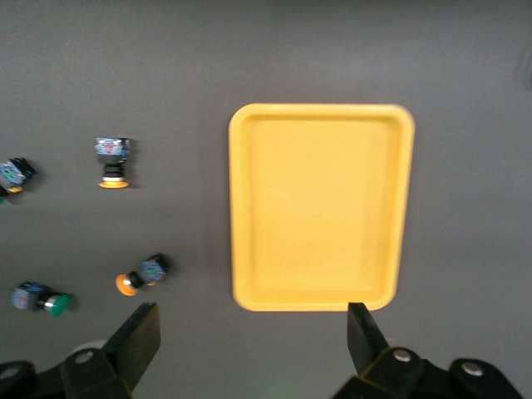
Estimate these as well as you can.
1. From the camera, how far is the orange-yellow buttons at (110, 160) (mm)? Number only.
477
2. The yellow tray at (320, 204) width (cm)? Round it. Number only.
27
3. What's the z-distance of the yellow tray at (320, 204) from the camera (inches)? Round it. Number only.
21
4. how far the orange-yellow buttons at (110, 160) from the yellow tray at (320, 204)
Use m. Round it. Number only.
0.33
